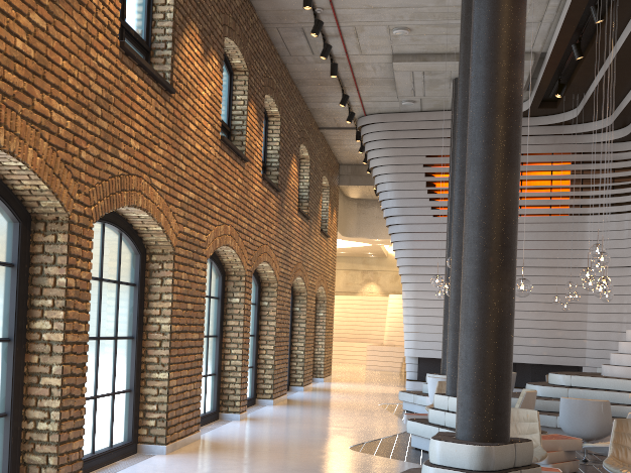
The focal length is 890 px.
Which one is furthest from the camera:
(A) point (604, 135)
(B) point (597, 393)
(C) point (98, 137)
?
(A) point (604, 135)

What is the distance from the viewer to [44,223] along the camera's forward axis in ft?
22.4

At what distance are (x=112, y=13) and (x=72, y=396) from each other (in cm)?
329

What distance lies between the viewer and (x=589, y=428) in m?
10.3

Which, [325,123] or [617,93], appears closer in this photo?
[617,93]

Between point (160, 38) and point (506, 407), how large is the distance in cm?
551

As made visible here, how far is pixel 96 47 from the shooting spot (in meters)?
7.33

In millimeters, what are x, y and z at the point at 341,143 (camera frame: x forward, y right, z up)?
(22951, 638, 2332)

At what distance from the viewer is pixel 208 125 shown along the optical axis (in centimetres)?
1096

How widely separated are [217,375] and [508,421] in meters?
7.49

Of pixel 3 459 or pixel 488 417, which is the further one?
pixel 3 459

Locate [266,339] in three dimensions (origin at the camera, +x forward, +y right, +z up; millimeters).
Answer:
(16085, -892, -1876)

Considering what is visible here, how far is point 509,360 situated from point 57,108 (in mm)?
3741

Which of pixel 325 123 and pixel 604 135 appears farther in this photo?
pixel 325 123

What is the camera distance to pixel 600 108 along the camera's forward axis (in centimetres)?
1722

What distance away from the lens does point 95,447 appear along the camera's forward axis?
27.5 ft

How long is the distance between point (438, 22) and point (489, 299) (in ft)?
28.2

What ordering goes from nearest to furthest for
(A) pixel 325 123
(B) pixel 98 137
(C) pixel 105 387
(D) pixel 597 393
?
(B) pixel 98 137
(C) pixel 105 387
(D) pixel 597 393
(A) pixel 325 123

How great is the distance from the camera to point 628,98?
1602cm

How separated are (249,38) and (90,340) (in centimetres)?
643

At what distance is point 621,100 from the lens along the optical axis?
16608mm

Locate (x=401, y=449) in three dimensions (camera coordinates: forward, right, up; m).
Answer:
(10.86, 1.06, -2.63)

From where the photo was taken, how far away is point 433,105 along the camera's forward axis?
18859 mm
